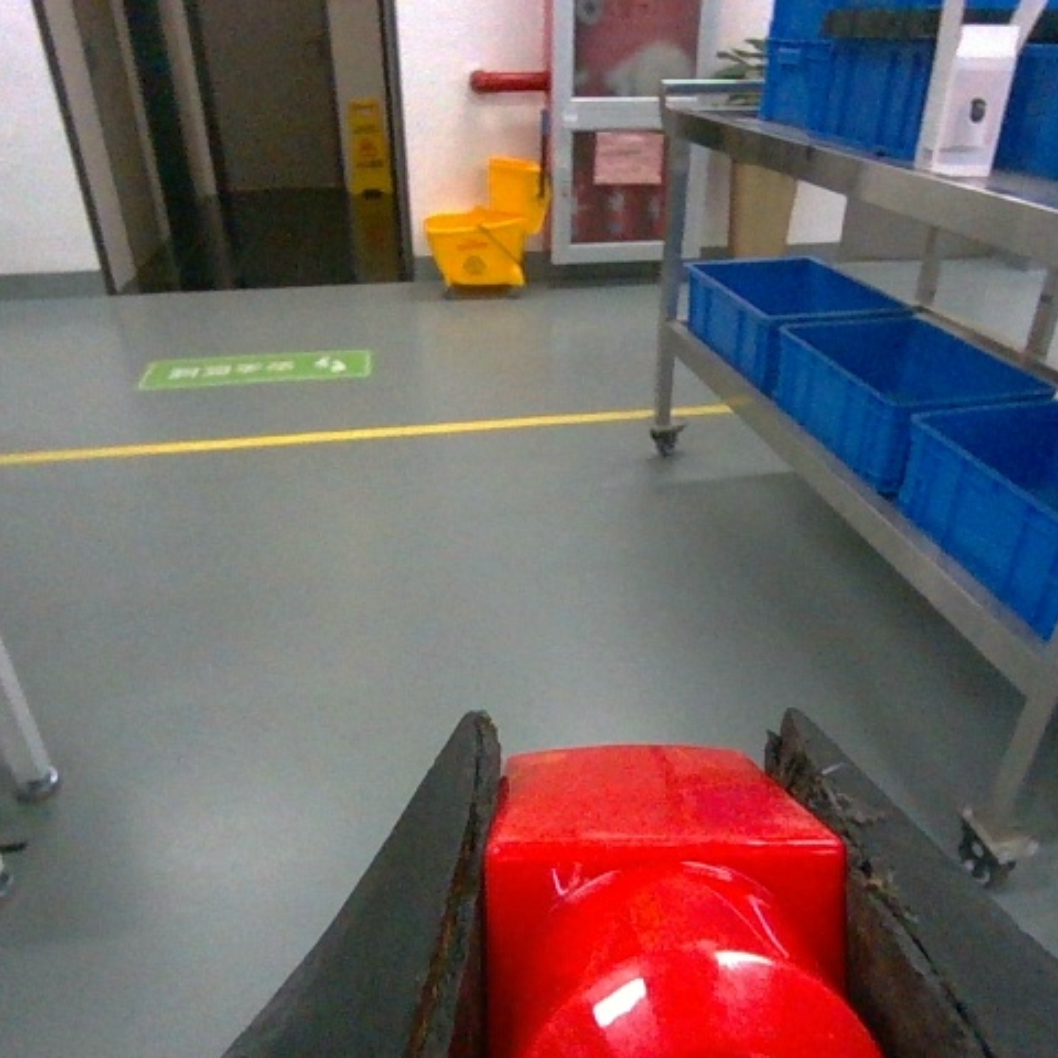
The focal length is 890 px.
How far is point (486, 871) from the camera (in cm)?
7.0
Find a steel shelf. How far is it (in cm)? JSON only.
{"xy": [981, 223], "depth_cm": 113.2}
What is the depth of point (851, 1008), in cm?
6.4
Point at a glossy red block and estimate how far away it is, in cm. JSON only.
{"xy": [664, 871], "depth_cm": 7.7}
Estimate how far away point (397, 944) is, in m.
0.065
